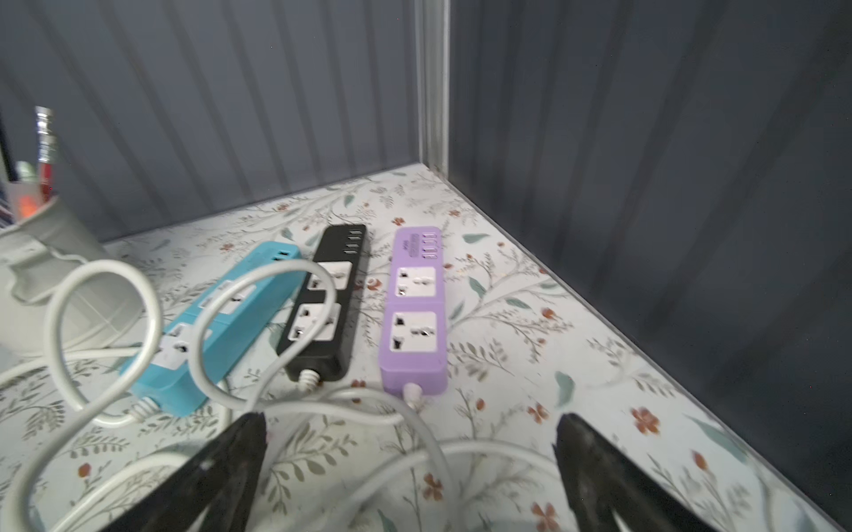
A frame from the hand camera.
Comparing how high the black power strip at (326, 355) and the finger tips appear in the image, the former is higher.
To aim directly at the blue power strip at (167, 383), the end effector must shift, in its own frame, down.
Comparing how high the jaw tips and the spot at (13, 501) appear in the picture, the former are higher.
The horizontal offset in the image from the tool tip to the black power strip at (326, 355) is 0.063 m to the left.
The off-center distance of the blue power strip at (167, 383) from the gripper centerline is 0.161 m to the left.
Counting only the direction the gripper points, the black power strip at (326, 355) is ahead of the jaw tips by 0.101 m.
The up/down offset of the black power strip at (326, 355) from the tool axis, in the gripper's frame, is 0.065 m down.
